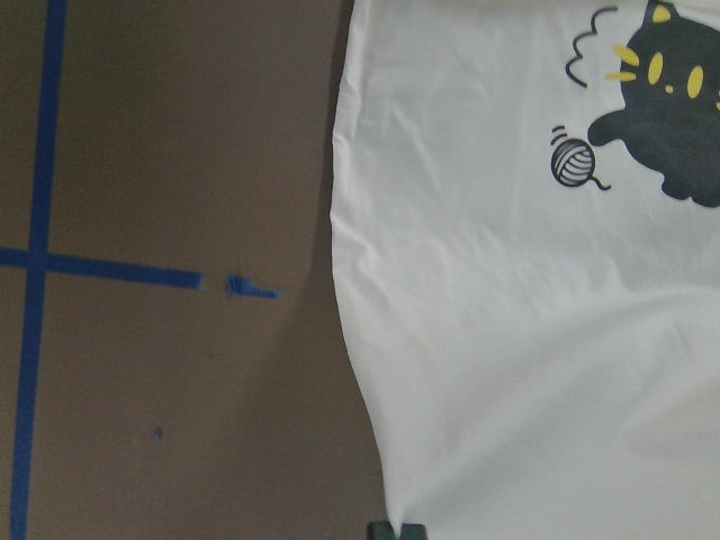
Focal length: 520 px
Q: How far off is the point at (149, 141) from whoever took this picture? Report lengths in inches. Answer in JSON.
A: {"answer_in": 12.1}
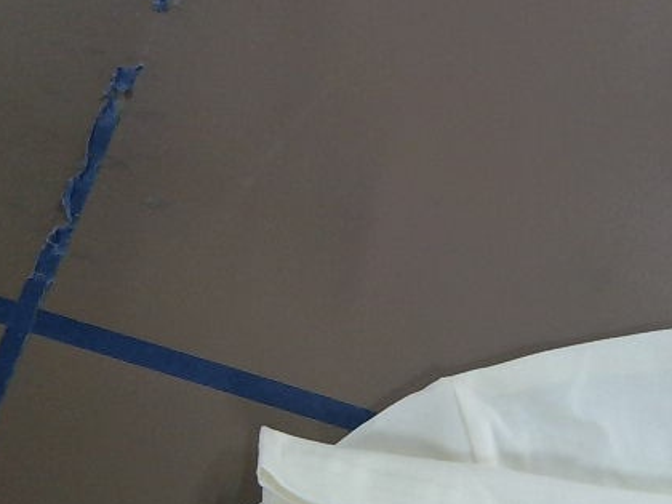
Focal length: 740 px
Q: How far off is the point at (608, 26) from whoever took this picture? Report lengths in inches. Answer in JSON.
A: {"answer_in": 13.4}
